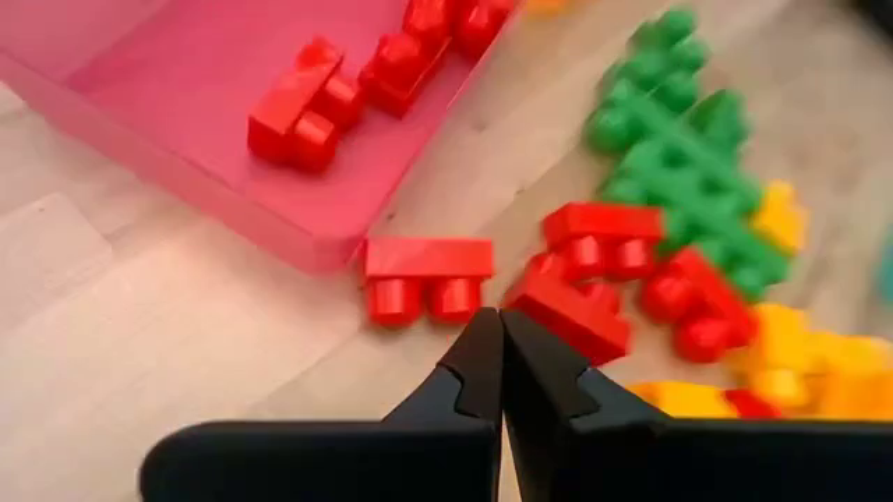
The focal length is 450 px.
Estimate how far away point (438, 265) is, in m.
0.217
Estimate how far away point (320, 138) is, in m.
0.227
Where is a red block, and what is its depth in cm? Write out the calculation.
Pixel: (606, 236)
Edges: (547, 241), (659, 241)
Size in pixels = 659 − 547 = 112 px
Real size ≈ 6.7 cm
Depth = focal length × real size / size in pixels = 450 × 6.7 / 112 = 26.9 cm
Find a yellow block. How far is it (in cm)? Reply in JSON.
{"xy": [779, 216], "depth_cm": 28.8}
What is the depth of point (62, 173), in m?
0.208
